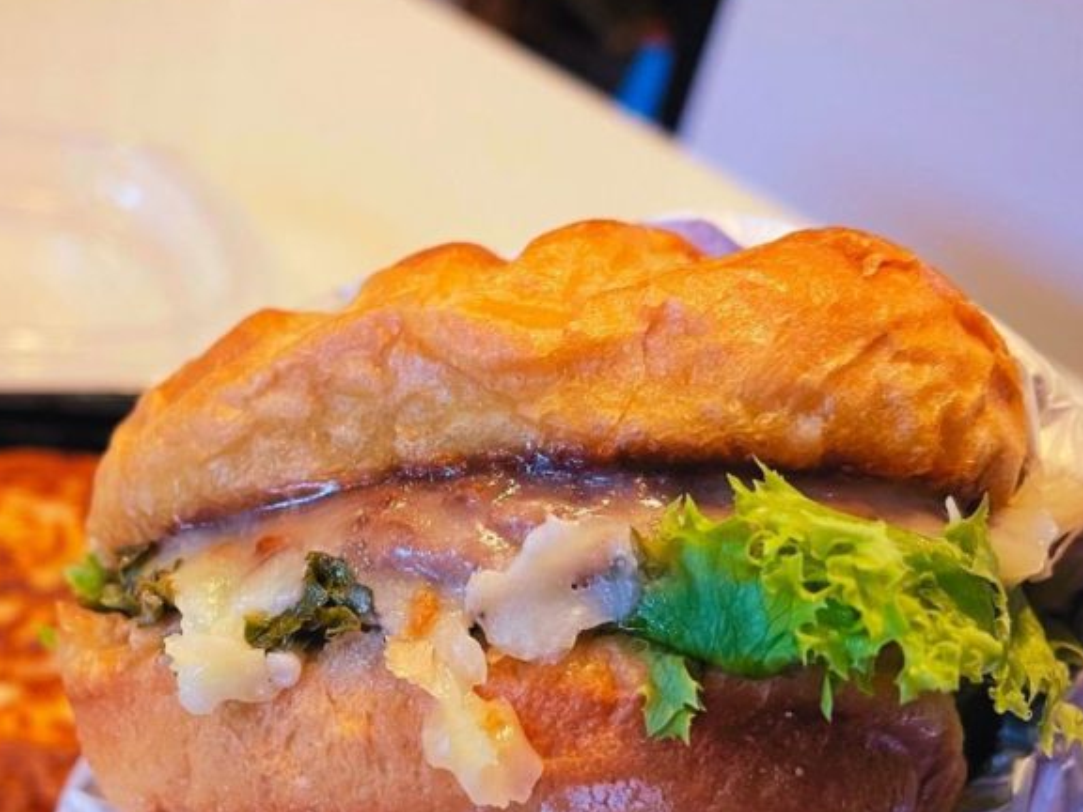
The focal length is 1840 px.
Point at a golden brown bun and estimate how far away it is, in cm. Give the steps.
Pixel: (589, 376)
Edges: (119, 431), (997, 346)
Span in pixels = sqrt((997 - 119)^2 + (431 - 346)^2) = 882 px
True span: about 11.5 cm
Depth = focal length * true span / span in pixels = 1840 * 11.5 / 882 = 24.0 cm
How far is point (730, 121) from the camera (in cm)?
71.4
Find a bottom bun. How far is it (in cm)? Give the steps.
Pixel: (578, 807)
Edges: (85, 747), (954, 792)
Span in pixels = sqrt((954 - 85)^2 + (792 - 747)^2) = 870 px
True span: about 11.3 cm
Depth = focal length * true span / span in pixels = 1840 * 11.3 / 870 = 23.9 cm
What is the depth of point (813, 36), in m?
0.663
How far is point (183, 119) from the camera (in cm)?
61.8
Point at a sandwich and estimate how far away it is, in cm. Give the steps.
Pixel: (568, 568)
Edges: (59, 630), (1046, 515)
Span in pixels = sqrt((1046 - 59)^2 + (630 - 515)^2) = 994 px
True span: about 12.9 cm
Depth = focal length * true span / span in pixels = 1840 * 12.9 / 994 = 23.9 cm
